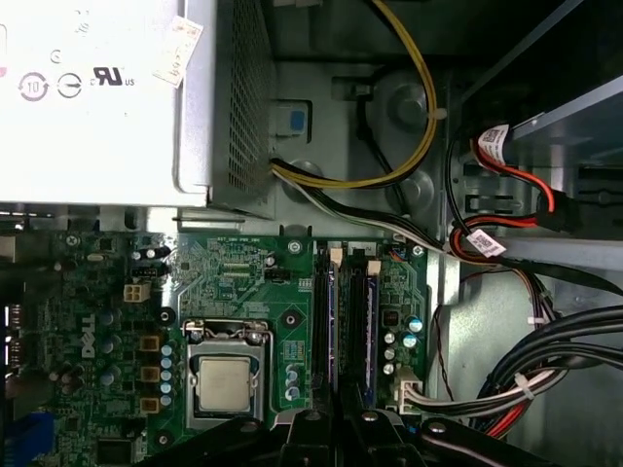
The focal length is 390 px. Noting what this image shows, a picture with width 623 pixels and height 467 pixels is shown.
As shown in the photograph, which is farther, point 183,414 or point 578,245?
point 183,414

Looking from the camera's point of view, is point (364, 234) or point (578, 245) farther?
point (364, 234)

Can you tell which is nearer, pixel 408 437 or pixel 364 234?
pixel 408 437

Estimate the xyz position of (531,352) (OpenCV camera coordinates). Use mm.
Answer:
(102, 53, 177)

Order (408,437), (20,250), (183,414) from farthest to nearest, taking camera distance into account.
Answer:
(183,414) → (20,250) → (408,437)

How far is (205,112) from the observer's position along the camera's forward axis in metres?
0.086

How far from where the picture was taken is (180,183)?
87 mm

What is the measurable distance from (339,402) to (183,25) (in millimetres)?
118

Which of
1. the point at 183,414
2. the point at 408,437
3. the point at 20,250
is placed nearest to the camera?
the point at 408,437

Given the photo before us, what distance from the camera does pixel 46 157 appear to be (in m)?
0.087

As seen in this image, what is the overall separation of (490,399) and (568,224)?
0.287 feet

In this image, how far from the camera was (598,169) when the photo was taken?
230 millimetres

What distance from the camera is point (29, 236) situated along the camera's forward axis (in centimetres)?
21.4

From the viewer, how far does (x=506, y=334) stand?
0.245 metres

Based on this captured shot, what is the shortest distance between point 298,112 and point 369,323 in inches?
5.24

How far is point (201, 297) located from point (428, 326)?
0.138m

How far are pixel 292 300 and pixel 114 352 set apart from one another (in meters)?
0.112

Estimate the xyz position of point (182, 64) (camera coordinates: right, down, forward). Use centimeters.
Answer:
(-2.9, -3.9, 8.6)

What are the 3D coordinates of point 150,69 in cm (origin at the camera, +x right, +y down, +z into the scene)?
(-3.6, -3.8, 8.6)

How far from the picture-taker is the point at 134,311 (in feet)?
0.750

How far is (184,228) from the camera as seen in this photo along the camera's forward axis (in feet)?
0.759

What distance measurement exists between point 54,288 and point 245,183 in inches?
6.60

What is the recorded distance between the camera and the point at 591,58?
0.408 feet
